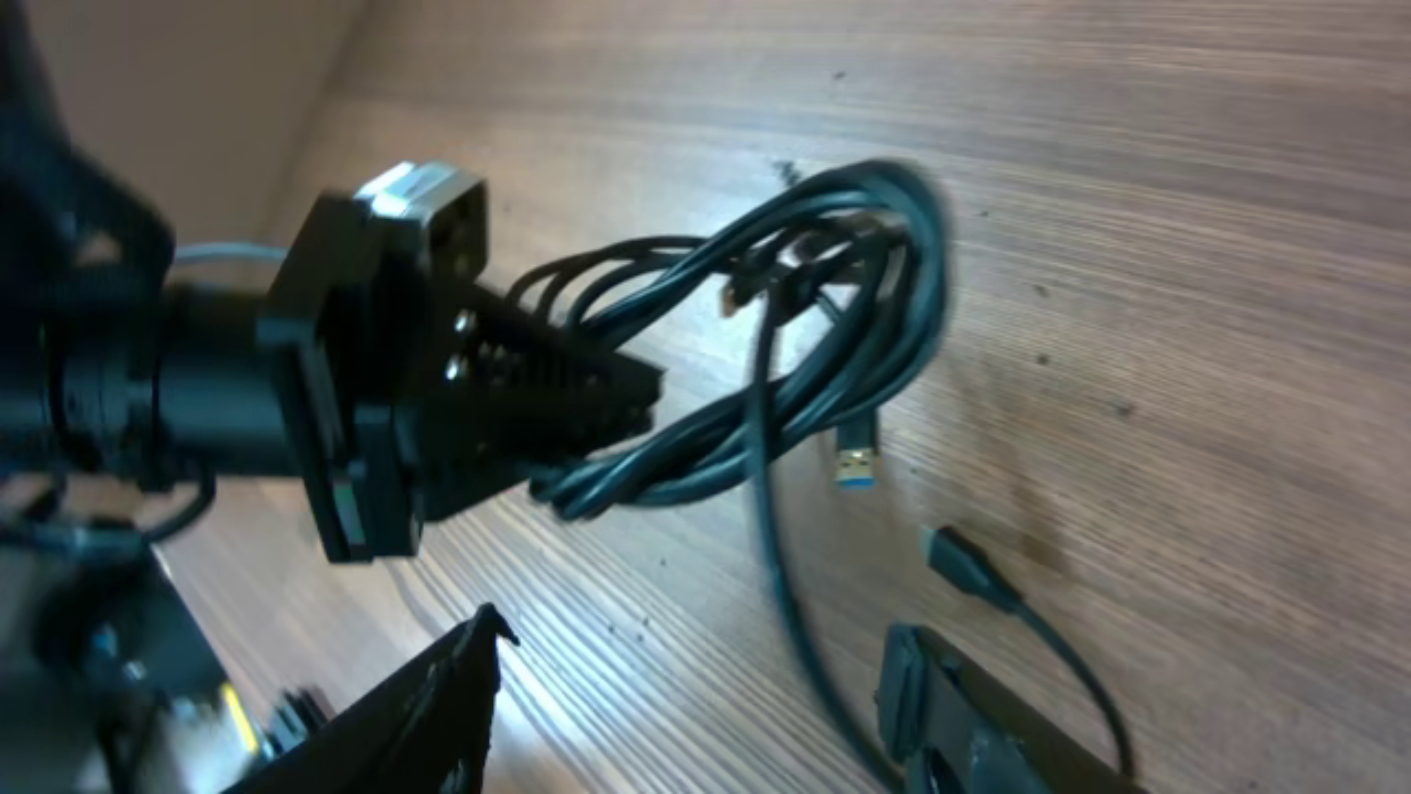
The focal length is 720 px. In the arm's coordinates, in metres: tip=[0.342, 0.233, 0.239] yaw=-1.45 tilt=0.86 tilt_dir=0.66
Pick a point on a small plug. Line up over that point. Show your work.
Small plug: pixel (957, 559)
Going straight down, the gripper lands at: (999, 619)
Offset right in the image ≈ -0.015 m
Offset up in the image ≈ 0.026 m
Image right, in the arm's axes = (cos(yaw), sin(yaw)) = (cos(-1.45), sin(-1.45)) = (0.121, -0.993)
Image up, in the arm's axes = (-sin(yaw), cos(yaw)) = (0.993, 0.121)
Move = offset right × image right + offset up × image up = -0.015 × (0.121, -0.993) + 0.026 × (0.993, 0.121) = (0.024, 0.018) m
Goal = tip + move = (0.342, 0.233) + (0.024, 0.018) = (0.366, 0.251) m
Distance to move = √(0.024² + 0.018²) = 0.030 m
Lined up before moving (within 0.02 m)? 0.030 ≥ 0.02, so no
